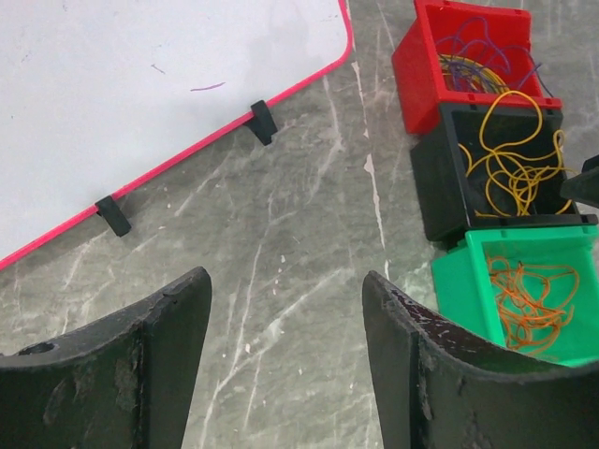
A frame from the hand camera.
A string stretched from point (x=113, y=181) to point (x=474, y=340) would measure 299 mm.
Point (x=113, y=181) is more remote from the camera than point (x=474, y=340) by 231 mm.
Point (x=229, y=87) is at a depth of 341 mm.
